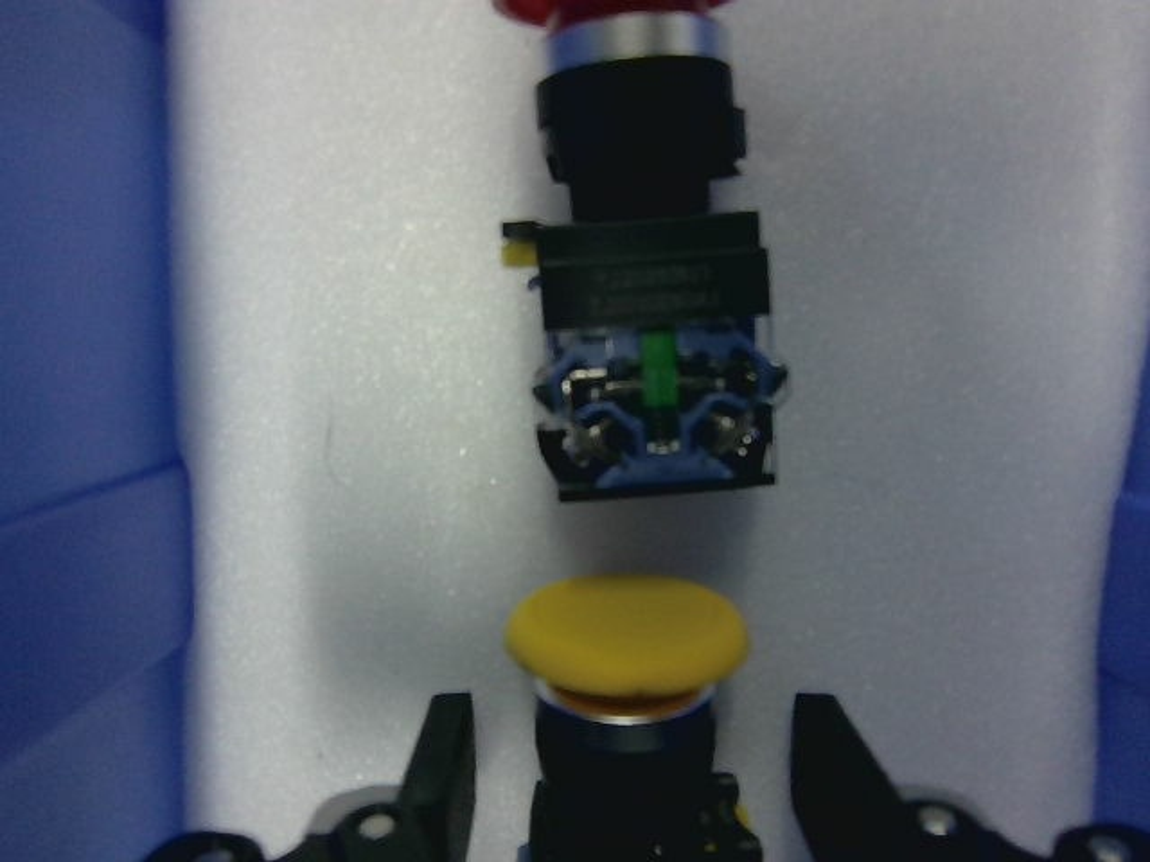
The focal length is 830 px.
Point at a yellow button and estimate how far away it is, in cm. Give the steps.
Location: (624, 640)
Edge pixels: (504, 639), (748, 639)
Span in pixels = 748 − 504 = 244 px
Actual span ≈ 3.9 cm
Distance from the camera = focal length × actual span ÷ span in pixels = 830 × 3.9 ÷ 244 = 13.3 cm
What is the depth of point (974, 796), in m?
0.159
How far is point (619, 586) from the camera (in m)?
0.145
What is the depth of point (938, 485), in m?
0.152
